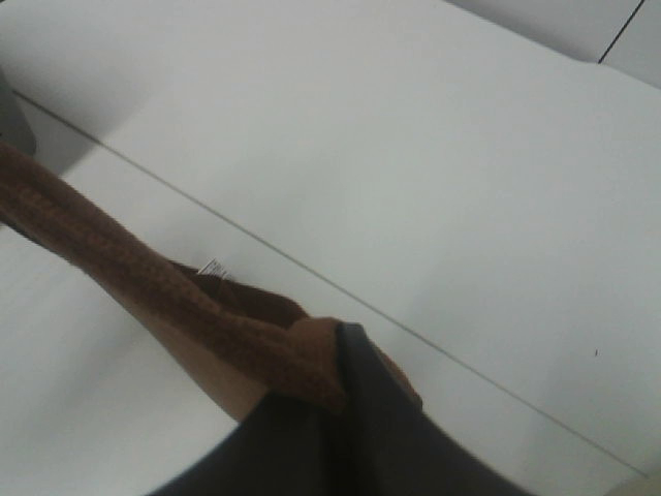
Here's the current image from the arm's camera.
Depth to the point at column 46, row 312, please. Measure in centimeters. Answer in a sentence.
The point at column 46, row 312 lies at roughly 51.0 cm from the camera.
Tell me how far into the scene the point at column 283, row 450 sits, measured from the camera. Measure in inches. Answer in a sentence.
Along the camera's viewing axis, the point at column 283, row 450 is 2.8 in out.
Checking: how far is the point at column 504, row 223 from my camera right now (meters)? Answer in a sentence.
Looking through the camera, the point at column 504, row 223 is about 0.624 m away.
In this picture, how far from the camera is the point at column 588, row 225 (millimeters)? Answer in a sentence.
The distance from the camera to the point at column 588, row 225 is 634 mm.
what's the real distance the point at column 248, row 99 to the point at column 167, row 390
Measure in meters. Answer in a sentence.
As the crow flies, the point at column 248, row 99 to the point at column 167, row 390 is 0.377 m.
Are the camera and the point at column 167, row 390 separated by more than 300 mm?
Yes
